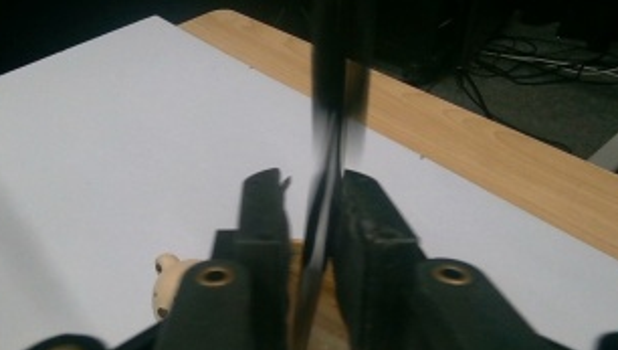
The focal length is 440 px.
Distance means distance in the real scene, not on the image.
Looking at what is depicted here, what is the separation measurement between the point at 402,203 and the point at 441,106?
0.15 m

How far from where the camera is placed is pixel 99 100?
0.41 m

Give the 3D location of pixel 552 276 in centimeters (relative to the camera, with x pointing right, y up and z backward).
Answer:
(13.5, -5.7, -25.7)

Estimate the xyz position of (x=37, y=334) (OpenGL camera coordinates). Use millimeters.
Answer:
(-151, -89, -230)

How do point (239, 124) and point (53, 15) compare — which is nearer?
point (239, 124)

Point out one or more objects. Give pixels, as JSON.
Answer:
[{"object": "thin black stick", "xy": [336, 88]}]

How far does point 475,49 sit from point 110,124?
1584 millimetres

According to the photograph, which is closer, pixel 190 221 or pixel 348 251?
pixel 348 251

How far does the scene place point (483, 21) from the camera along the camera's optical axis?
1.61m

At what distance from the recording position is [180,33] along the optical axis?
511 millimetres

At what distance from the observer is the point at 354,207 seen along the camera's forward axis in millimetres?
87

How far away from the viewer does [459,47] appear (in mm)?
1601

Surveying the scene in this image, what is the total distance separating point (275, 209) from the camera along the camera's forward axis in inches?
3.47

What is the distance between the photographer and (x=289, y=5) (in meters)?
1.50

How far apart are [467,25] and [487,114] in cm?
30.8

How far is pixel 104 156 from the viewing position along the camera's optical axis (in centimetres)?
34.3

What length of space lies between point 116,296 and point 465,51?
62.50 inches
